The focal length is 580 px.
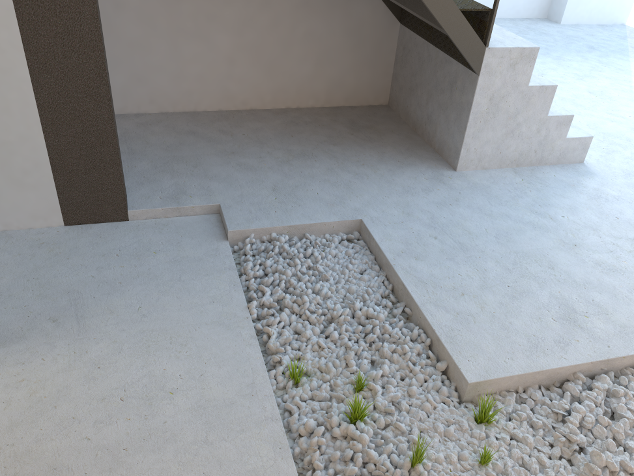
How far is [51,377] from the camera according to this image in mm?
2050

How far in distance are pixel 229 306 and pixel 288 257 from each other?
472mm

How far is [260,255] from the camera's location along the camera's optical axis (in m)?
2.85

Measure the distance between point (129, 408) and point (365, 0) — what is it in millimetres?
3205

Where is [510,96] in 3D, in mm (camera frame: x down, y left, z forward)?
(-815, -1121, 3438)

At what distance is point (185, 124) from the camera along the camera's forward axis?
12.9 feet

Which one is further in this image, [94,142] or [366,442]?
[94,142]

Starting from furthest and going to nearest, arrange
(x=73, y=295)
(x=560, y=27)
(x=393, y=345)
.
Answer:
1. (x=560, y=27)
2. (x=73, y=295)
3. (x=393, y=345)

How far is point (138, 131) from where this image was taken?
149 inches

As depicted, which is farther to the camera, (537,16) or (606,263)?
(537,16)

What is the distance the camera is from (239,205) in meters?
3.08

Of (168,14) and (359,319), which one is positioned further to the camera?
(168,14)

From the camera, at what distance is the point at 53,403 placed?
1.95 meters

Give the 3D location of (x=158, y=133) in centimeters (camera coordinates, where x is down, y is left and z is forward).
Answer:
(-66, 102, 377)

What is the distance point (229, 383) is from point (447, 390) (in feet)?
2.71

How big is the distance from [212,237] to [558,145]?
90.1 inches

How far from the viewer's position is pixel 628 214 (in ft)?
10.8

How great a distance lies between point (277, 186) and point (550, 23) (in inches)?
221

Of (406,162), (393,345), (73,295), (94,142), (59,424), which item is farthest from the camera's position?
(406,162)

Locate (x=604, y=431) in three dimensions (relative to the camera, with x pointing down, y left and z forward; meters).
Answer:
(0.70, -1.04, 2.02)

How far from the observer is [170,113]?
4082 mm

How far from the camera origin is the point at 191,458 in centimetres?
180

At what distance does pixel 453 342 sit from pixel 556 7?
6.52 m
